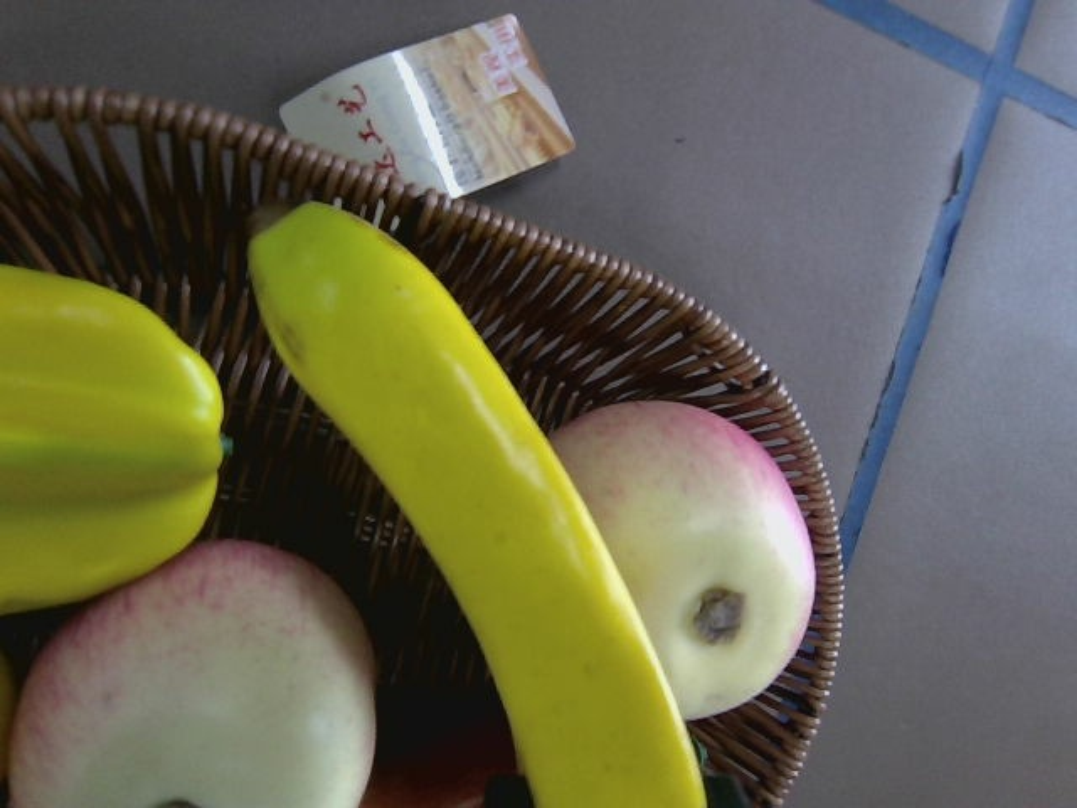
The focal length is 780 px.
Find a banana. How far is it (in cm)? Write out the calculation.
Position in the image: (364, 327)
Edge pixels: (427, 547), (563, 470)
Size in the image = sqrt((563 - 427)^2 + (547 - 470)^2) = 156 px
Real size: about 2.6 cm
Depth = focal length * real size / size in the image = 780 * 2.6 / 156 = 13.0 cm
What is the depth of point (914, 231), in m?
0.26
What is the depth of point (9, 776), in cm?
14.6
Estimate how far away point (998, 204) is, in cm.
27.0
